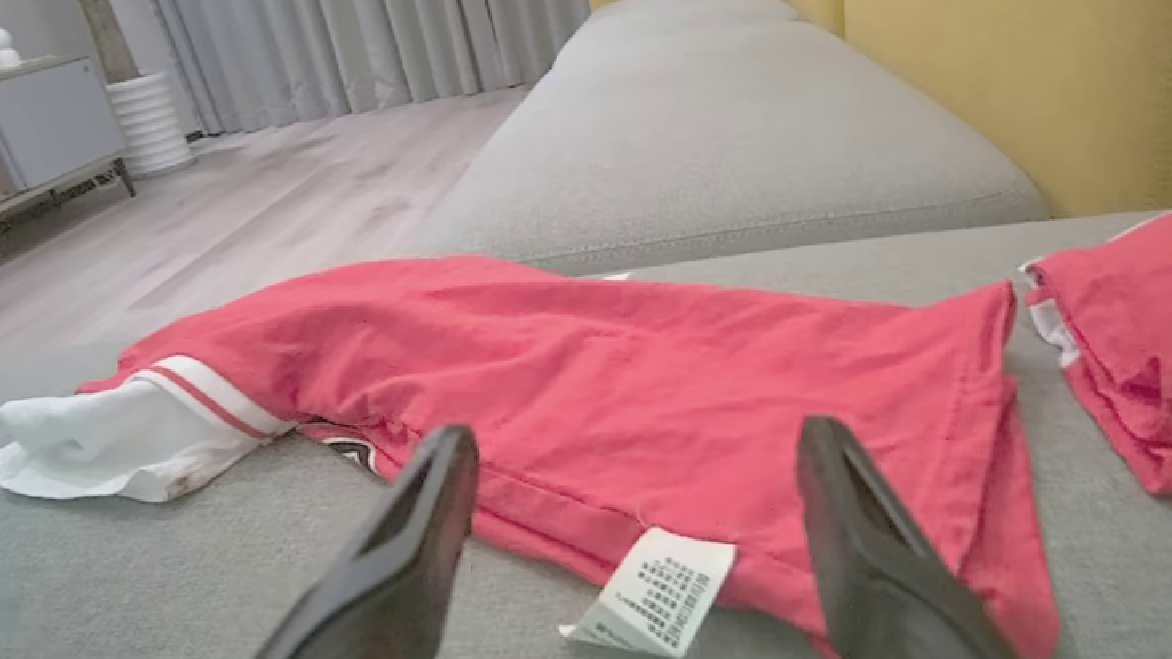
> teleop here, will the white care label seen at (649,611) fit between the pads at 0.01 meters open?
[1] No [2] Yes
[1]
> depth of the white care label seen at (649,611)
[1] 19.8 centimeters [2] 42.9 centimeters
[1]
